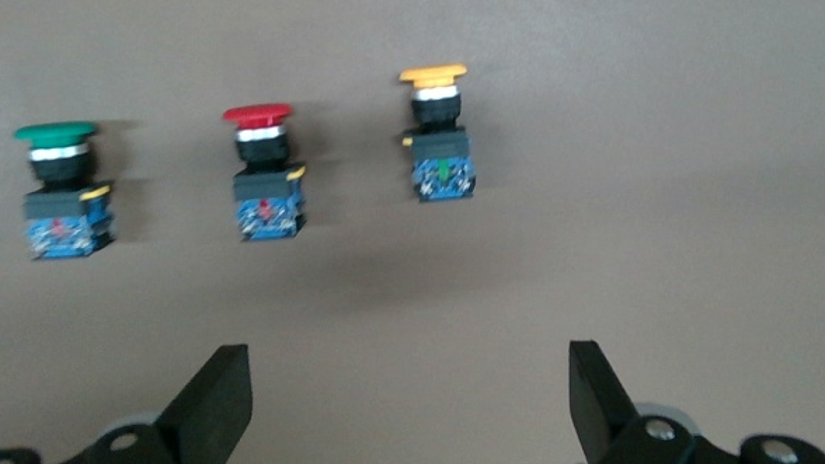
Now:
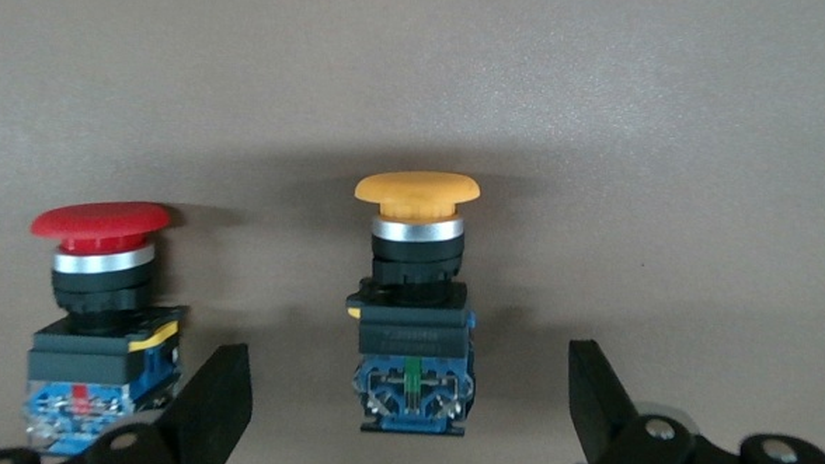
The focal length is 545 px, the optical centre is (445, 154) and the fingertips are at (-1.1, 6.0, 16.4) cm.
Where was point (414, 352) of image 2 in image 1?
[443, 156]
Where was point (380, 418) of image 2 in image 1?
[429, 194]
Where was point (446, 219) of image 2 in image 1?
[451, 84]
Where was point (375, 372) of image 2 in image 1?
[423, 170]
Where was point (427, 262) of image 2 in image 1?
[443, 109]
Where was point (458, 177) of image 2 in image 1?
[455, 63]
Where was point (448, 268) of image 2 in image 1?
[454, 111]
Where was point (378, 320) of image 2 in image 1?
[422, 142]
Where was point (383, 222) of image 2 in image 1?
[417, 91]
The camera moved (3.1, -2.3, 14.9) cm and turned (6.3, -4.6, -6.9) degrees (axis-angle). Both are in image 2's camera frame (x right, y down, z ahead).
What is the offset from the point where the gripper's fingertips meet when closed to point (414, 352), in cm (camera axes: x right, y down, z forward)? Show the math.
Match in image 1: (443, 156)
Lens distortion: small
Without the rotation = (443, 156) rotated by (-6.3, 4.6, 6.9) degrees = (483, 219)
Shift in y = 219 - 352 = -133 px
Pixels from centre = 219 - 154 = 65 px
Depth = (focal length · move down - pixels from centre · move ahead) / shift = (545 · (-2.3) - 65 · 14.9) / (-133) = (-1253.5 - 968.5) / (-133) = -2222 / (-133) = 16.7 cm
Right of the camera = (x - centre x) · depth / focal length = (414 - 445) · 16.7 / 545 = -0.9 cm
Down from the camera = (y - centre y) · depth / focal length = (352 - 154) · 16.7 / 545 = 6.1 cm
From the fingertips = (right, down, depth) - fingertips = (-0.9, 6.1, 16.7) - (-1.1, 6.0, 16.4) = (0.2, 0.1, 0.3) cm
Is that point where the fingertips would close? yes
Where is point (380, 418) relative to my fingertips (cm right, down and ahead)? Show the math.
Match in image 1: (429, 194)
Lens distortion: small
Without the rotation = (429, 194) rotated by (-6.3, 4.6, 6.9) degrees = (464, 255)
Shift in y = 255 - 418 = -163 px
Pixels from centre = 255 - 154 = 101 px
Depth = (focal length · move down - pixels from centre · move ahead) / shift = (545 · (-2.3) - 101 · 14.9) / (-163) = (-1253.5 - 1504.9) / (-163) = -2758.4 / (-163) = 16.9 cm
Right of the camera = (x - centre x) · depth / focal length = (380 - 445) · 16.9 / 545 = -2.0 cm
Down from the camera = (y - centre y) · depth / focal length = (418 - 154) · 16.9 / 545 = 8.2 cm
From the fingertips = (right, down, depth) - fingertips = (-2.0, 8.2, 16.9) - (-1.1, 6.0, 16.4) = (-0.9, 2.2, 0.5) cm
Is that point where the fingertips would close? no
